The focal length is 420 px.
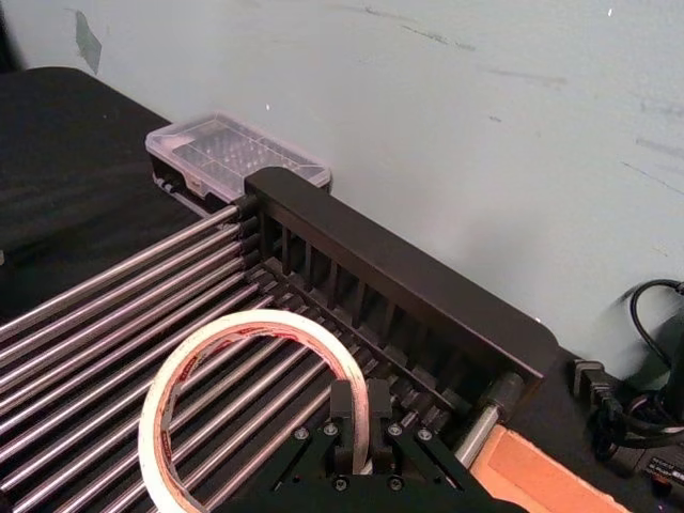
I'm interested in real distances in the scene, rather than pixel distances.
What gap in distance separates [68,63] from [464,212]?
2.184ft

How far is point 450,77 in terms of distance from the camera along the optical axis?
0.868 feet

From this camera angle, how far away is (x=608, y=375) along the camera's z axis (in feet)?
0.97

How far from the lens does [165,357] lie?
0.27 meters

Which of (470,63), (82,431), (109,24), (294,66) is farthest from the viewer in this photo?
(109,24)

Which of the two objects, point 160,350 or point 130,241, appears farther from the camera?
point 130,241

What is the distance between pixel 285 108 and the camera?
0.38 metres

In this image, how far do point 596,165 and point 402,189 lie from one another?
141mm

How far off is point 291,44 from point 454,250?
0.21 m

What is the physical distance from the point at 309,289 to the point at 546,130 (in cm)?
18.2

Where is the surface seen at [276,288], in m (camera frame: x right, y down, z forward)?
(-0.051, 0.019, 0.313)

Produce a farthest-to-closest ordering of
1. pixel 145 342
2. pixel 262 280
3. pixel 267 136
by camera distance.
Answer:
pixel 267 136 > pixel 262 280 > pixel 145 342

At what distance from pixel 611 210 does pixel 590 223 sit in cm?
1.5

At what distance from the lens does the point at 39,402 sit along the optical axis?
236 mm

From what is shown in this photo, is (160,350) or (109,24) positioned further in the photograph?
(109,24)

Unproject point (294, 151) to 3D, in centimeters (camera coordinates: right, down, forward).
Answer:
(-4.7, -10.4, 39.4)

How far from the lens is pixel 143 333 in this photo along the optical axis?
0.28 metres

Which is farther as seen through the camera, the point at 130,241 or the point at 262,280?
the point at 130,241

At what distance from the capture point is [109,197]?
1.313 feet

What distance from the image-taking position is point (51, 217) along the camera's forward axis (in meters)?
0.37

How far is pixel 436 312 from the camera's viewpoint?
217 millimetres

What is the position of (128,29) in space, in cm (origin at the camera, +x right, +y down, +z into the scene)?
(-25.2, -27.3, 48.7)

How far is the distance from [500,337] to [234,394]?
16.2cm
